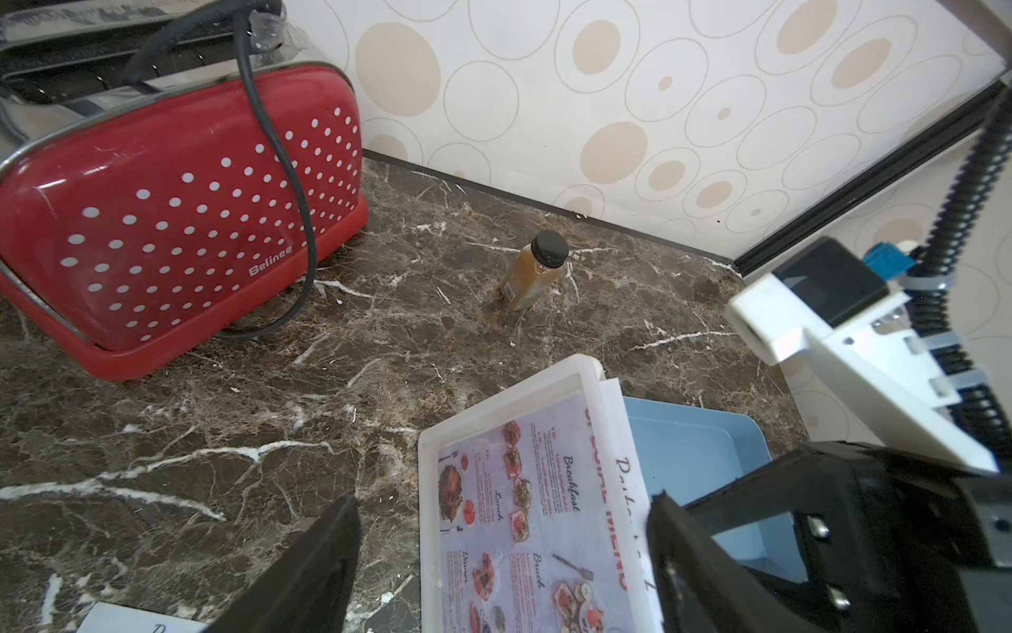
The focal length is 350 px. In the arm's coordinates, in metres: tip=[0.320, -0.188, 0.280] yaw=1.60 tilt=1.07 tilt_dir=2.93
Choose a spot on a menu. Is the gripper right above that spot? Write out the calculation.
Menu: at (528, 542)
Spot straight below the gripper: (378, 540)
Error right in the image ≈ 0.072 m
Error up in the image ≈ -0.003 m
Image right, in the arm's axes = (cos(yaw), sin(yaw)) = (cos(1.60), sin(1.60)) = (-0.029, 1.000)
Image up, in the arm's axes = (-sin(yaw), cos(yaw)) = (-1.000, -0.029)
Move = error right × image right + error up × image up = 0.072 × (-0.029, 1.000) + (-0.003) × (-1.000, -0.029) = (0.001, 0.072) m
New position = tip + move = (0.320, -0.188) + (0.001, 0.072) = (0.321, -0.116) m
Distance to move = √(0.001² + 0.072²) = 0.072 m
Lined up (within 0.02 m)? 0.072 ≥ 0.02, so no
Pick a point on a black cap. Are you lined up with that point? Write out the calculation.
Black cap: at (550, 247)
Spot straight below the gripper: (378, 540)
Error right in the image ≈ 0.127 m
Error up in the image ≈ 0.262 m
Image right, in the arm's axes = (cos(yaw), sin(yaw)) = (cos(1.60), sin(1.60)) = (-0.029, 1.000)
Image up, in the arm's axes = (-sin(yaw), cos(yaw)) = (-1.000, -0.029)
Move = error right × image right + error up × image up = 0.127 × (-0.029, 1.000) + 0.262 × (-1.000, -0.029) = (-0.266, 0.119) m
New position = tip + move = (0.320, -0.188) + (-0.266, 0.119) = (0.054, -0.069) m
Distance to move = √((-0.266)² + 0.119²) = 0.291 m
Lined up (within 0.02 m)? 0.291 ≥ 0.02, so no
